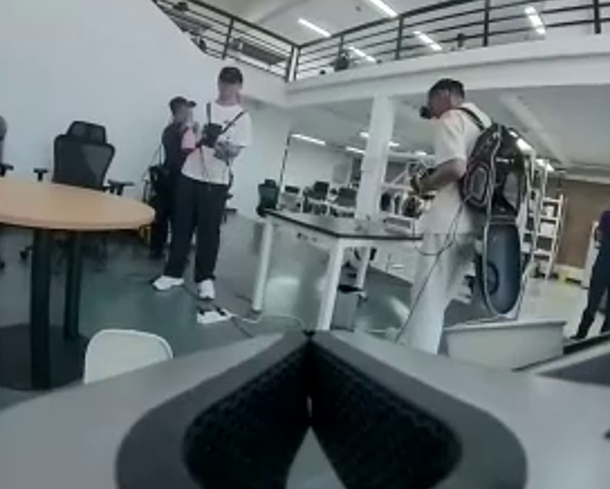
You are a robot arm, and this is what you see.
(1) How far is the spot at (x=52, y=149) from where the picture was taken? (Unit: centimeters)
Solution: 259.6 cm
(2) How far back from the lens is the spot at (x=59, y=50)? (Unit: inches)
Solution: 94.2 in
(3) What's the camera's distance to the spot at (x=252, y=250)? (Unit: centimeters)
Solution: 414.7 cm
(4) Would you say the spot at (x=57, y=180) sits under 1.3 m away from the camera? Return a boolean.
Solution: false
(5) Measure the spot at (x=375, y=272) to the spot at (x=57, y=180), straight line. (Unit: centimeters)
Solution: 351.5 cm
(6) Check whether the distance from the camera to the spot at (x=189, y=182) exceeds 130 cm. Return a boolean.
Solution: true
